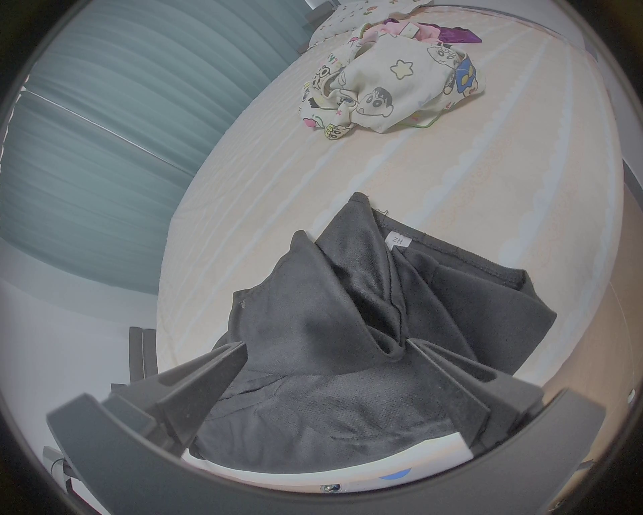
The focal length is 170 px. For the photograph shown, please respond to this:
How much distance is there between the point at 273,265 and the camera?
0.699 feet

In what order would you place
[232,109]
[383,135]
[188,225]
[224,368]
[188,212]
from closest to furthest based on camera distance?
[224,368] < [383,135] < [188,225] < [188,212] < [232,109]

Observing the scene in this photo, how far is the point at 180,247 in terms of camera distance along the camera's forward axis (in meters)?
0.556

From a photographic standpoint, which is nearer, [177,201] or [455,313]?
[455,313]

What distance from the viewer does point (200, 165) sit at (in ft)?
3.781

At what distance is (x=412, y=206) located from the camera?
139 millimetres

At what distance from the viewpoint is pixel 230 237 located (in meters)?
0.305

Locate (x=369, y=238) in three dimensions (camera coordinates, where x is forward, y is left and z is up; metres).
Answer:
(0.132, -0.038, 0.015)

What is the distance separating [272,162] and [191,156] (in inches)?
53.62

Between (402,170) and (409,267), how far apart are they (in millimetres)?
103

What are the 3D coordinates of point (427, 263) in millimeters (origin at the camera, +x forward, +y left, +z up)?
(107, -72, -4)

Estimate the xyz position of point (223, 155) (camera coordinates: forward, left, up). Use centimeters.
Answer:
(59.9, 40.3, 42.4)

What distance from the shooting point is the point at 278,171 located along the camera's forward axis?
0.278m

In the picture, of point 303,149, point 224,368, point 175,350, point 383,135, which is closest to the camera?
point 224,368

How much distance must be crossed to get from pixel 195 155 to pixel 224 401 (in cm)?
160.9

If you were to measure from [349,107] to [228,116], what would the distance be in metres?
1.433

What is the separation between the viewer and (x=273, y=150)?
32.2cm

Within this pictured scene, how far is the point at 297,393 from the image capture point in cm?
13.4

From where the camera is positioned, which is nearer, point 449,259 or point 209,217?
point 449,259

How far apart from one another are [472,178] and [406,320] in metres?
0.134

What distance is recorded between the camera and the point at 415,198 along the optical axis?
5.50 inches

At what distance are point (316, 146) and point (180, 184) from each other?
158.2 centimetres
